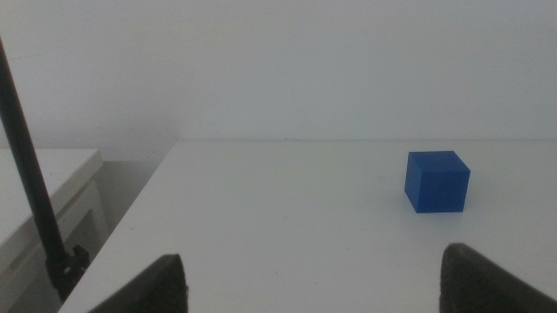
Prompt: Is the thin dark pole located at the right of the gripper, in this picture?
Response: Nope.

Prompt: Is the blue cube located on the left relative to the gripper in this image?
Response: Nope.

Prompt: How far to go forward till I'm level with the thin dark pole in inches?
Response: 11.7

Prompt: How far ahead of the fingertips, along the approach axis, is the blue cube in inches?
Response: 12.3

